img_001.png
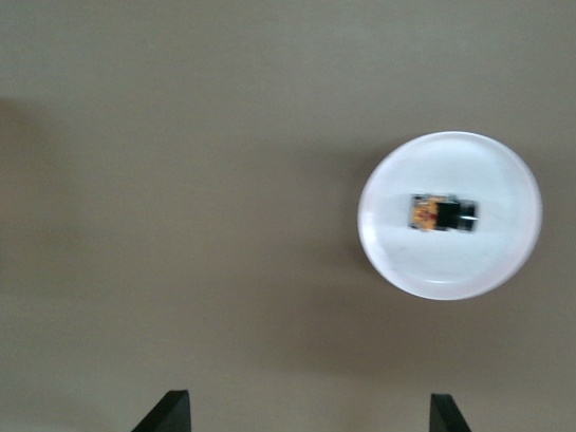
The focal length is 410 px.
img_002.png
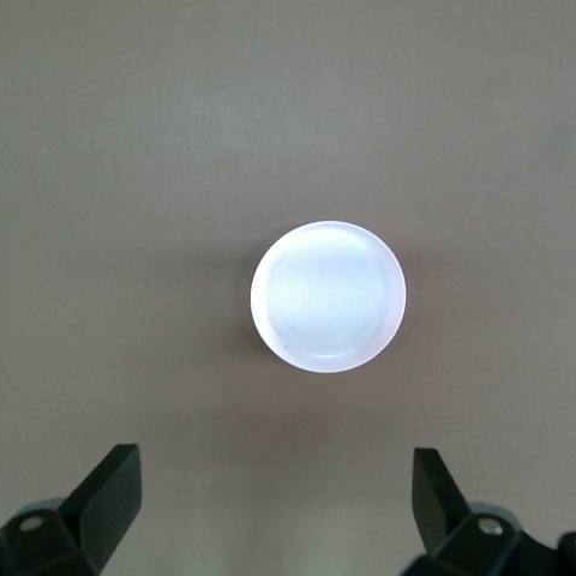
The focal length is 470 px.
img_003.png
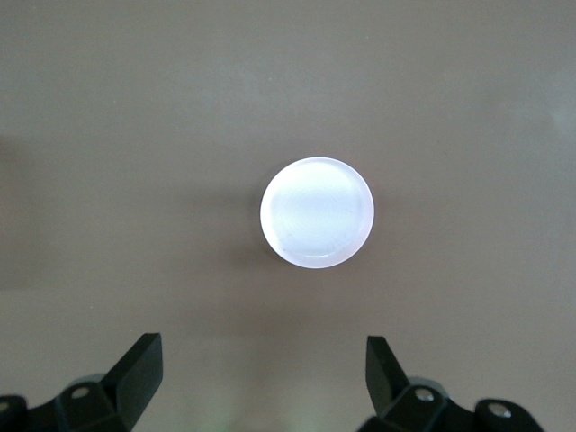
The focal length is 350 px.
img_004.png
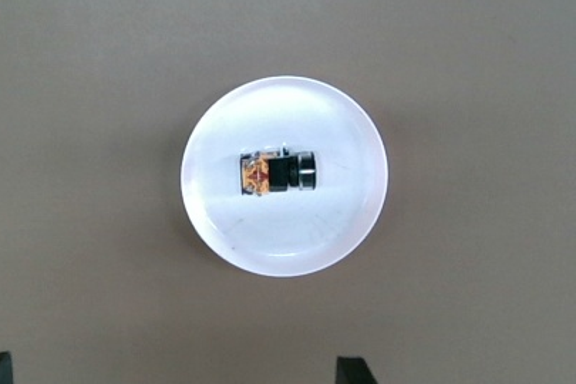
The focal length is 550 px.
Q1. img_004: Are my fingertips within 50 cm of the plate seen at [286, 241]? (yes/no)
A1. Yes.

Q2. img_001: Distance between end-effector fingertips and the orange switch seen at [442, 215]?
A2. 29.7 cm.

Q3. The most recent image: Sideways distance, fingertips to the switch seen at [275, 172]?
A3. 6.6 cm right to line up with the switch seen at [275, 172].

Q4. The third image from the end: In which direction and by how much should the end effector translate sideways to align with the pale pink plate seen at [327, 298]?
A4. 3.5 cm right to line up with the pale pink plate seen at [327, 298].

